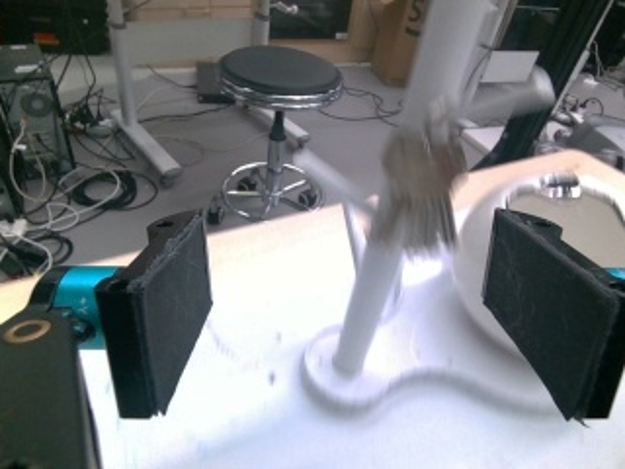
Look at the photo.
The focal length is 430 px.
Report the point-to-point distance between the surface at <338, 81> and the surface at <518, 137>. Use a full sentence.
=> The vector from the surface at <338, 81> to the surface at <518, 137> has a length of 74.8 cm.
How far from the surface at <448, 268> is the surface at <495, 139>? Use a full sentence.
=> The direct distance between the surface at <495, 139> and the surface at <448, 268> works out to 197.3 cm.
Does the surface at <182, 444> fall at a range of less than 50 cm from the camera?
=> Yep
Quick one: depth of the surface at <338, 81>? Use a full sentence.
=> From where the picture was taken, the surface at <338, 81> is about 106.2 cm away.
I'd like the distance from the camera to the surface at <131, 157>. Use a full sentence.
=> Along the camera's viewing axis, the surface at <131, 157> is 157.7 cm out.
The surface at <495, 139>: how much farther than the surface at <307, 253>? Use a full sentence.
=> Subtracting the depth of the surface at <307, 253> from that of the surface at <495, 139> gives 172.5 cm.
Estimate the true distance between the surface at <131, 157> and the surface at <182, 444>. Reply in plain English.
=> Straight-line distance, the surface at <131, 157> to the surface at <182, 444>: 152.4 cm.
